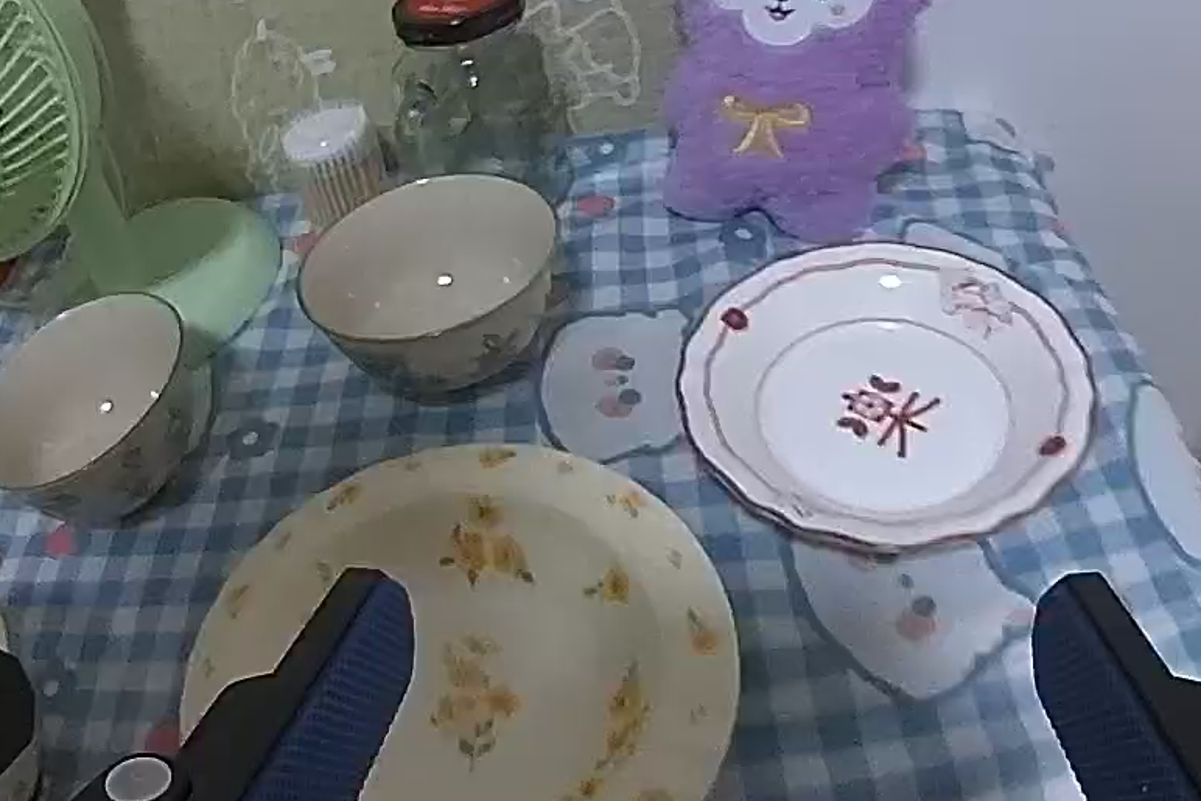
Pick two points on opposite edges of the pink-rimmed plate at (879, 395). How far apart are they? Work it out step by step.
Actual span ≈ 17.4 cm
Edge pixels: (686, 349), (1086, 442)
Span in the image = √((1086 − 686)² + (442 − 349)²) = 411 px
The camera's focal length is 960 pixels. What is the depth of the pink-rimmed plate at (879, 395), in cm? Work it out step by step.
Distance from the camera = focal length × actual span / span in the image = 960 × 17.4 / 411 = 40.6 cm
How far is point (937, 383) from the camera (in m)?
0.43
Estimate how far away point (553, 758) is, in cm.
30.4
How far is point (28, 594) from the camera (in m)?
0.36
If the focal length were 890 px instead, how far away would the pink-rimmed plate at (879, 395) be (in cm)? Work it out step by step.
Distance from the camera = focal length × actual span / span in the image = 890 × 17.4 / 411 = 37.7 cm
